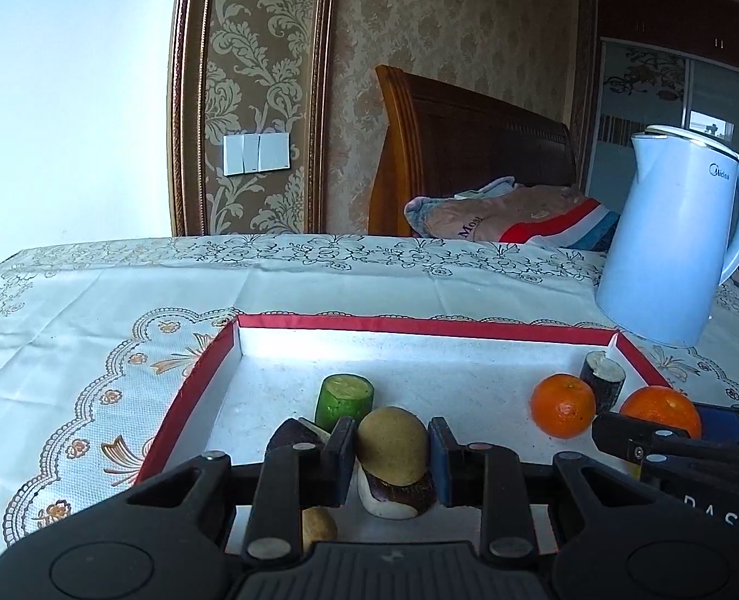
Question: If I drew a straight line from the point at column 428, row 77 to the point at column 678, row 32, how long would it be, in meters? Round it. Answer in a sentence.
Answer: The distance of the point at column 428, row 77 from the point at column 678, row 32 is about 2.92 meters.

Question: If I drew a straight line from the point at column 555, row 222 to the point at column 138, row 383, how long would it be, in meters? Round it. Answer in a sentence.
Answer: The distance of the point at column 555, row 222 from the point at column 138, row 383 is about 1.38 meters.

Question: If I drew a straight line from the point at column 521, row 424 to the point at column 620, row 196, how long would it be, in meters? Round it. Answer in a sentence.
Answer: The distance of the point at column 521, row 424 from the point at column 620, row 196 is about 3.67 meters.

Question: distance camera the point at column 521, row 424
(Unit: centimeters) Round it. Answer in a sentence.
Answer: The point at column 521, row 424 has a depth from the camera of 25 centimeters.

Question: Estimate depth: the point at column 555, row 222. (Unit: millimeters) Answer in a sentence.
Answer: The point at column 555, row 222 sits 1324 millimeters from the camera.

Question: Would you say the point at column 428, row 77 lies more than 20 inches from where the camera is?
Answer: Yep

